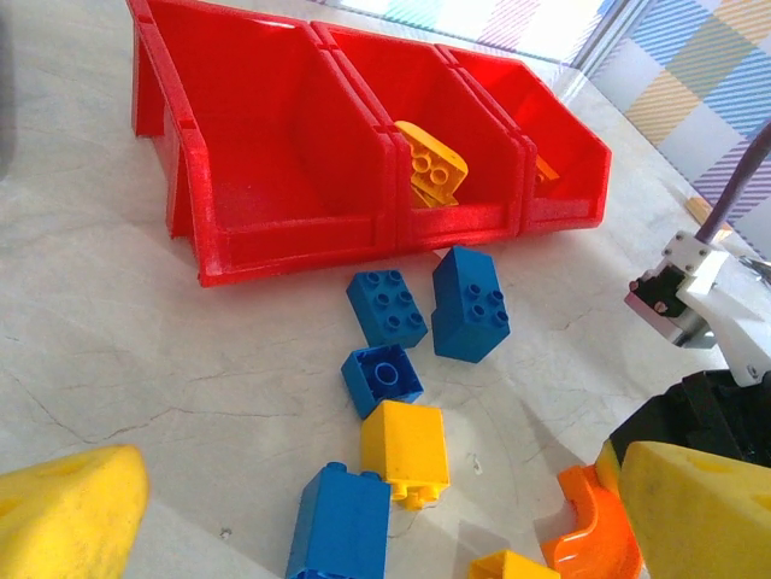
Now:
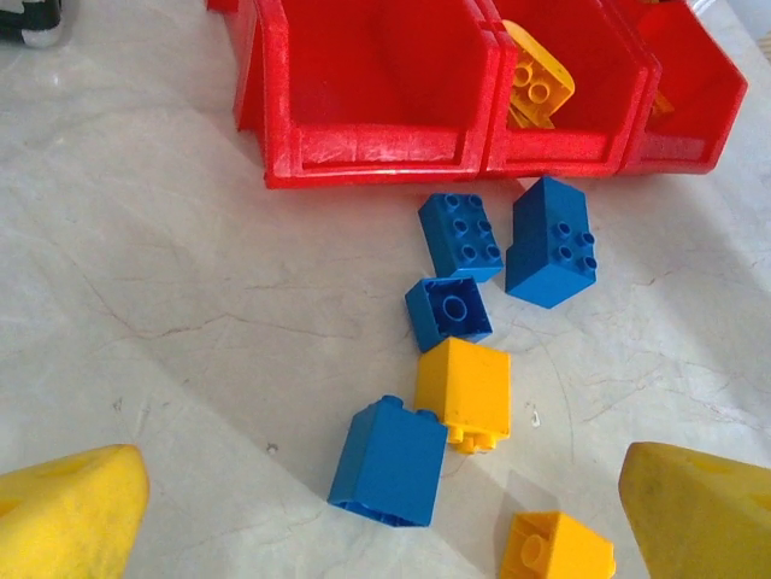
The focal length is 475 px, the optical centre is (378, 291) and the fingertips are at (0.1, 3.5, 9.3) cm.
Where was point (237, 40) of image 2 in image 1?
[166, 159]
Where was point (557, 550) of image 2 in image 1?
out of view
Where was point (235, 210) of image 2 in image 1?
[174, 310]
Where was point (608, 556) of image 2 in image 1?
out of view
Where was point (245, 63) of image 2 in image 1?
[173, 179]
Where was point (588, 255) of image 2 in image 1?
[499, 309]
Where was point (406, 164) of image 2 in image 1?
[326, 251]
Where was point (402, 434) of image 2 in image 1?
[348, 497]
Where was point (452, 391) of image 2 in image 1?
[391, 450]
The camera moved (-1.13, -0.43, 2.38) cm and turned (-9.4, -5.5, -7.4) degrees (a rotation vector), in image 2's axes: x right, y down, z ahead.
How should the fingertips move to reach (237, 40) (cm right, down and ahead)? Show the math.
Match in image 1: (166, 159)
Lens distortion: small, but there's too little parallax to triangulate reliably
Depth by eye ≈ 26.2 cm
Right of the camera ≈ -7.9 cm
Down from the camera ≈ -14.0 cm
Offset = (right, down, depth) − fingertips = (-7.9, -14.0, 26.2) − (0.1, 3.5, 9.3) = (-8.0, -17.5, 16.9) cm
Between the fingers? no
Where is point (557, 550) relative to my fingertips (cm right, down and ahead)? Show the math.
Match in image 1: out of view, so can't triangulate
Depth by eye ≈ 18.6 cm
Right of the camera ≈ 7.1 cm
Down from the camera ≈ 10.3 cm
Offset = (right, down, depth) − fingertips = (7.1, 10.3, 18.6) − (0.1, 3.5, 9.3) = (7.0, 6.8, 9.3) cm
Between the fingers? no
